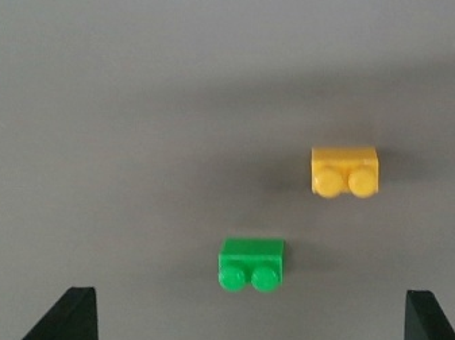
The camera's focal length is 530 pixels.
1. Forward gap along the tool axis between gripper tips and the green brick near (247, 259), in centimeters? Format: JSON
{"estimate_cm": 33.9}
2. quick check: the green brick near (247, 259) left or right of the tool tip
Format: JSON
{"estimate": "left"}
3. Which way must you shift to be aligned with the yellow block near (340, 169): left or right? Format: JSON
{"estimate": "right"}
